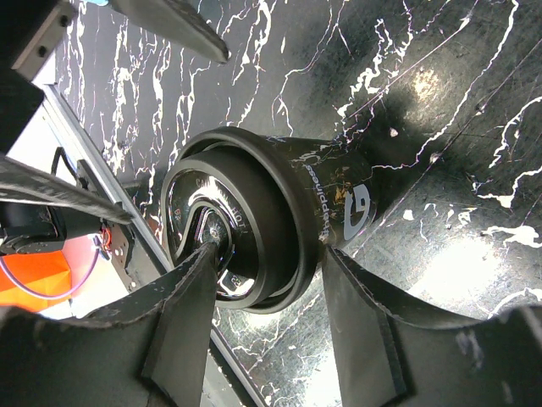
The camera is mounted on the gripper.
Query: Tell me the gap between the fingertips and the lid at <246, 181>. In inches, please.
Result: The fingertips are 1.5 inches from the lid at <246, 181>.
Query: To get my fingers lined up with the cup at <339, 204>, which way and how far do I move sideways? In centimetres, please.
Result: It's 3.2 centimetres right.
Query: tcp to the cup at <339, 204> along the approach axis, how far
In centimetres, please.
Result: The cup at <339, 204>: 2.0 centimetres.
